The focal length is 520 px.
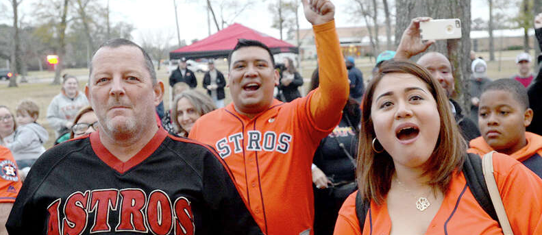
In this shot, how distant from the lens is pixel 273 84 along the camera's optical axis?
3.48 metres

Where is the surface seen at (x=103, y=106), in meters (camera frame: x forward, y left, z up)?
(2.25, 0.71, 0.05)

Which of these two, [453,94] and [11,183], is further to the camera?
[453,94]

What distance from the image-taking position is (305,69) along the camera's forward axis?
47.8m

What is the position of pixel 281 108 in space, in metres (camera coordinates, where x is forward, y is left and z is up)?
(3.41, -0.07, 0.06)

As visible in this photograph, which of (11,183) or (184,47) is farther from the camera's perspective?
(184,47)

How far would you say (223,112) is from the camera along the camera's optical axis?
3518mm

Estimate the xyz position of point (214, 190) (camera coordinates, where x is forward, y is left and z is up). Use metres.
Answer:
(2.22, 0.24, -0.31)

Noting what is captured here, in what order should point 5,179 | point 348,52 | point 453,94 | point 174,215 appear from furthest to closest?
1. point 348,52
2. point 453,94
3. point 5,179
4. point 174,215

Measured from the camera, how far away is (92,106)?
90.6 inches

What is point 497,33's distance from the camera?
211 feet

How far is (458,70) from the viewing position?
4.74m

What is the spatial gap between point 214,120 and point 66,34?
39.0 meters

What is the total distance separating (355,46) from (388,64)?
70538mm

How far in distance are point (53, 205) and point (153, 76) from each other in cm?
71

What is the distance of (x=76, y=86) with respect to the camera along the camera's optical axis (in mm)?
9714

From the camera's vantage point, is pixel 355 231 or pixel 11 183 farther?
pixel 11 183

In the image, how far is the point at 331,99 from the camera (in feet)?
9.91

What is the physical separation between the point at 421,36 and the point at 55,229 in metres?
2.37

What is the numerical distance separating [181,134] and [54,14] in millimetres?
36334

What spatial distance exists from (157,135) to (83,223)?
49 cm

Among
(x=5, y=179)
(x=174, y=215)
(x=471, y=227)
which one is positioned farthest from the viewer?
(x=5, y=179)

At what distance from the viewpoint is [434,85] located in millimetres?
2017
